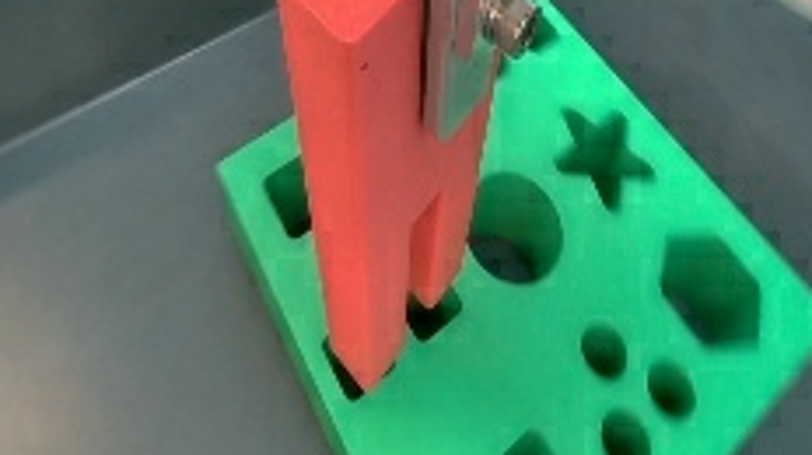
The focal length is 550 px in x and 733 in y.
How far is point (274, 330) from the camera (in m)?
0.308
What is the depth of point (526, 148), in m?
0.310
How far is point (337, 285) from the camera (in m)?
0.181
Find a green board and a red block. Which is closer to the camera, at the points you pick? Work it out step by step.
Green board: at (610, 330), depth ≈ 26.5 cm
Red block: at (390, 201), depth ≈ 15.3 cm
Depths: 15.3 < 26.5
Closer: red block
